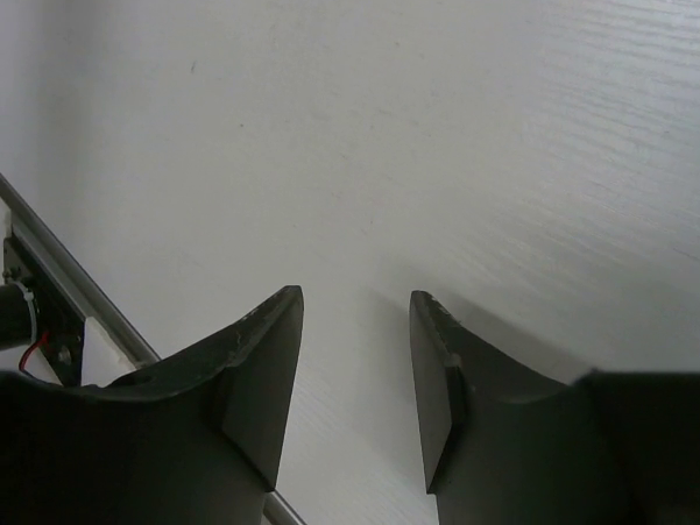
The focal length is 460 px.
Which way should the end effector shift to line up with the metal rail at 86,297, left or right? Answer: Left
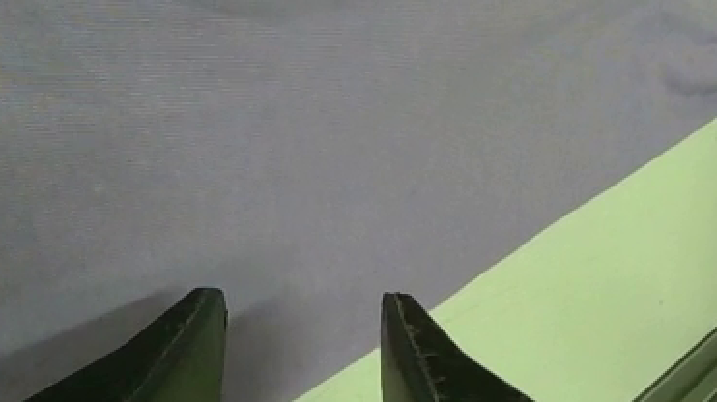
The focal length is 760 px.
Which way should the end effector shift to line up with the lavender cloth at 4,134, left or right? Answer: Left
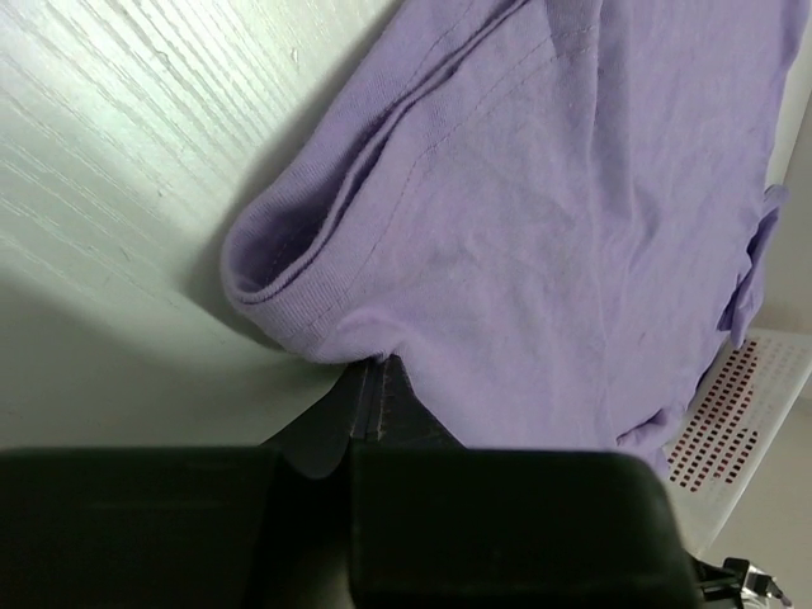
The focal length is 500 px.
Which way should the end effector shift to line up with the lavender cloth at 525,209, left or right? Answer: Right
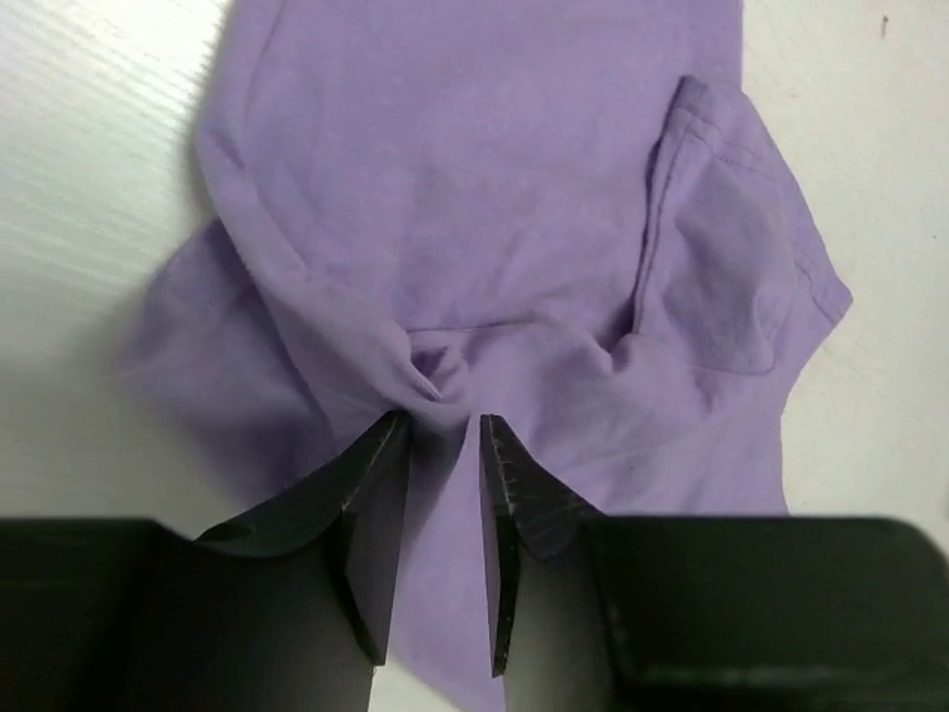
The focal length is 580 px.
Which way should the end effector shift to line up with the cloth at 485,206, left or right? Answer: Right
